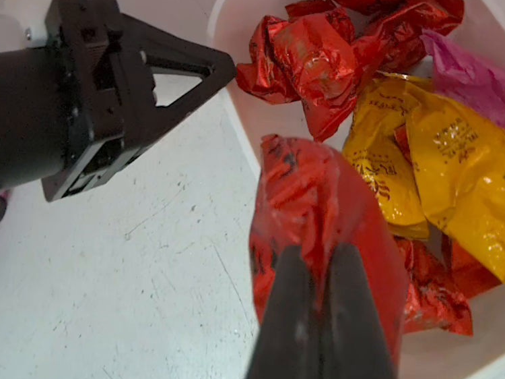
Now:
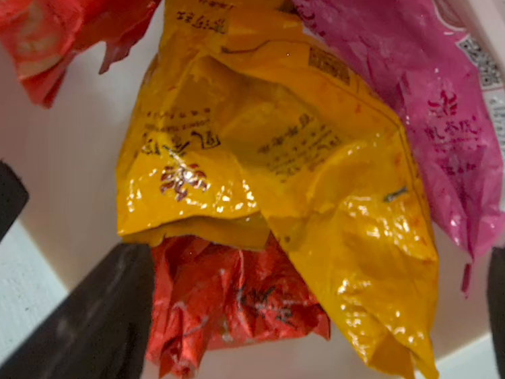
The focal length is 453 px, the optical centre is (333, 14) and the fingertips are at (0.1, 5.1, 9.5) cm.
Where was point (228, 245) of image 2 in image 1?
[404, 236]
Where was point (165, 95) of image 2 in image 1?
[367, 139]
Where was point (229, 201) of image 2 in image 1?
[403, 211]
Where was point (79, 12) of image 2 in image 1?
[351, 73]
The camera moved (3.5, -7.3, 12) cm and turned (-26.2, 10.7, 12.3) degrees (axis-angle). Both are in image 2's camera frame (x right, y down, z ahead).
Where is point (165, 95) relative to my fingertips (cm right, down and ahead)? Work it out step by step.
Match in image 1: (367, 139)
Lens distortion: small
With the camera's turn undone = (367, 139) rotated by (26.2, -10.7, -12.3) degrees = (285, -72)
Parallax in y = -72 − 95 = -167 px
Pixels from centre = -72 − 14 = -86 px
Depth = (focal length × move down − pixels from centre × move ahead) ÷ parallax = (453 × (-7.3) − (-86) × 12) ÷ (-167) = (-3306.9 − (-1032)) ÷ (-167) = -2274.9 ÷ (-167) = 13.6 cm
Right of the camera = (x − centre x) × depth ÷ focal length = (165 − 333) × 13.6 ÷ 453 = -5.0 cm
Down from the camera = (y − centre y) × depth ÷ focal length = (95 − 14) × 13.6 ÷ 453 = 2.4 cm
Offset = (right, down, depth) − fingertips = (-5.0, 2.4, 13.6) − (0.1, 5.1, 9.5) = (-5.1, -2.7, 4.1) cm
Is that point where the fingertips would close? no
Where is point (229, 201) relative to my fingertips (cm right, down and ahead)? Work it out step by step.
Match in image 1: (403, 211)
Lens distortion: small
With the camera's turn undone = (403, 211) rotated by (26.2, -10.7, -12.3) degrees = (330, -16)
Parallax in y = -16 − 201 = -217 px
Pixels from centre = -16 − 14 = -30 px
Depth = (focal length × move down − pixels from centre × move ahead) ÷ parallax = (453 × (-7.3) − (-30) × 12) ÷ (-217) = (-3306.9 − (-360)) ÷ (-217) = -2946.9 ÷ (-217) = 13.6 cm
Right of the camera ≈ -3.1 cm
Down from the camera ≈ 5.3 cm
Offset = (right, down, depth) − fingertips = (-3.1, 5.3, 13.6) − (0.1, 5.1, 9.5) = (-3.2, 0.2, 4.1) cm
Is that point where the fingertips would close? no
